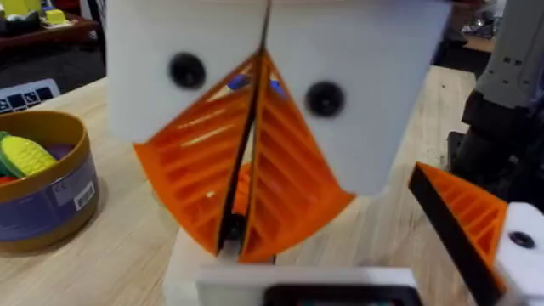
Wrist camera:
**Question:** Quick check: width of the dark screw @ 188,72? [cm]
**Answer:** 1.2

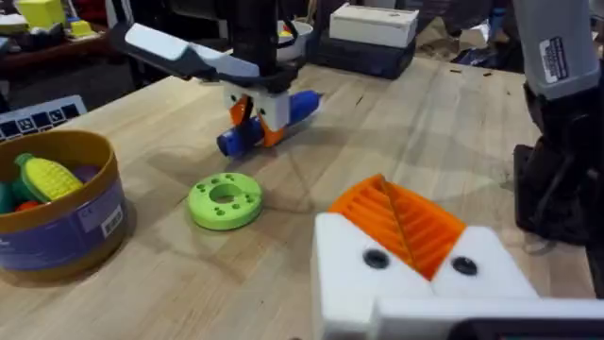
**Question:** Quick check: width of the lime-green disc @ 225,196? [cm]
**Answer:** 8.5

